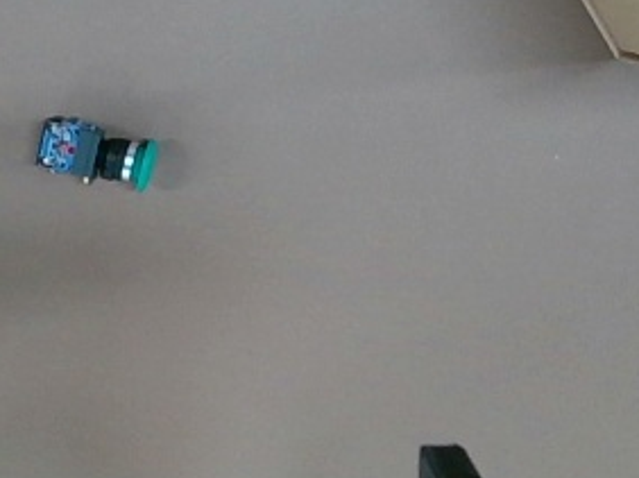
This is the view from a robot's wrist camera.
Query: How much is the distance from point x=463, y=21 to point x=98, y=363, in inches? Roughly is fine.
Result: 14
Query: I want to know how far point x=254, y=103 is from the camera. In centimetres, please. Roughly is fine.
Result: 62
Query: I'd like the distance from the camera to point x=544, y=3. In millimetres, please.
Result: 621
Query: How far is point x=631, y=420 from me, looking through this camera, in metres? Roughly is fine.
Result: 0.73
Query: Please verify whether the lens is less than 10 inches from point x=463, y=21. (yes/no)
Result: no
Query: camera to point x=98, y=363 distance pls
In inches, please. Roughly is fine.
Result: 26
